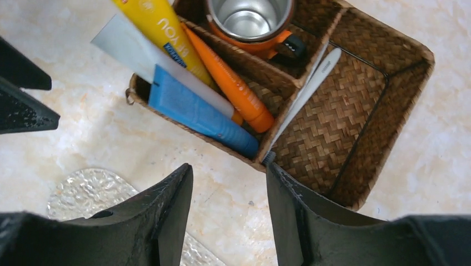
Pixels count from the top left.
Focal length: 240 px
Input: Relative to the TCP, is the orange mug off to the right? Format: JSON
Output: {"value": true}
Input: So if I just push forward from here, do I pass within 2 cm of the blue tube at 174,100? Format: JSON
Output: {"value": false}
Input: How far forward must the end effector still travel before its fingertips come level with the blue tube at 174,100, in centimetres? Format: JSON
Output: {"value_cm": 7.4}
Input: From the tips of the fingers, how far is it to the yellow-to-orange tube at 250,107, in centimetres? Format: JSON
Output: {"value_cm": 13.4}
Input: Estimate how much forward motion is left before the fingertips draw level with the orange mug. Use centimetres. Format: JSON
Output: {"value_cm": 18.6}
